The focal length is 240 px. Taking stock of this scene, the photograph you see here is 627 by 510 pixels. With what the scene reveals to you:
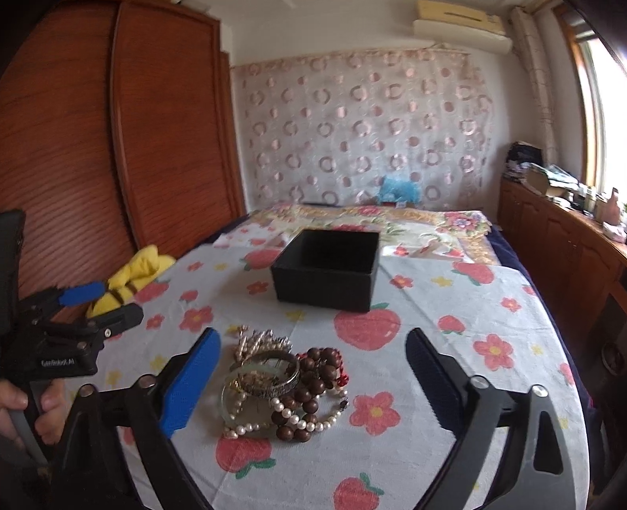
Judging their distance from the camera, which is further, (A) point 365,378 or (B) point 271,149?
(B) point 271,149

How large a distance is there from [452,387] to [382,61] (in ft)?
7.493

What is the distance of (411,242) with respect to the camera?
1072 millimetres

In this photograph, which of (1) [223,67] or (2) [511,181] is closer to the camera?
(1) [223,67]

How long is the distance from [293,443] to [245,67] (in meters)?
2.670

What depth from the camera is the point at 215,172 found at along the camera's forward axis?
124.4cm

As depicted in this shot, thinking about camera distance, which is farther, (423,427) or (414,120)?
(414,120)

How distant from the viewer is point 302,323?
288mm

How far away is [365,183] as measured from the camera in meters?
2.091

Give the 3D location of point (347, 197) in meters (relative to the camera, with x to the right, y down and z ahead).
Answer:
(0.314, -0.532, 2.189)

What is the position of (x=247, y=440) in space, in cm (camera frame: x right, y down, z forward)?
(-5.6, 15.6, 15.6)

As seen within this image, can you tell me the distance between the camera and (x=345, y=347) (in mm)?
248

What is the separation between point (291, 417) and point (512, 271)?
1.374 ft

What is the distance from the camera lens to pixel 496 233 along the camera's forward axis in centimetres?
105.1

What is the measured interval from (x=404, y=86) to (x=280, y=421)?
2.236 metres

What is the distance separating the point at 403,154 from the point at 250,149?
1.441 metres

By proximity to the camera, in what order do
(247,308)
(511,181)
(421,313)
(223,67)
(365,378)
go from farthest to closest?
1. (511,181)
2. (223,67)
3. (247,308)
4. (421,313)
5. (365,378)

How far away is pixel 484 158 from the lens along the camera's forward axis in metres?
1.606

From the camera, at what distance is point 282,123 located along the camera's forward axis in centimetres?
201.2

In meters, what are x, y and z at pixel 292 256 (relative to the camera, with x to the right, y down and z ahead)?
(-0.031, 0.002, 0.362)

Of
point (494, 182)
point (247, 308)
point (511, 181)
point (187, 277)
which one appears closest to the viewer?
point (247, 308)

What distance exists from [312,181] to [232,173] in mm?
972

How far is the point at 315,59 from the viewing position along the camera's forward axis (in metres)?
1.647
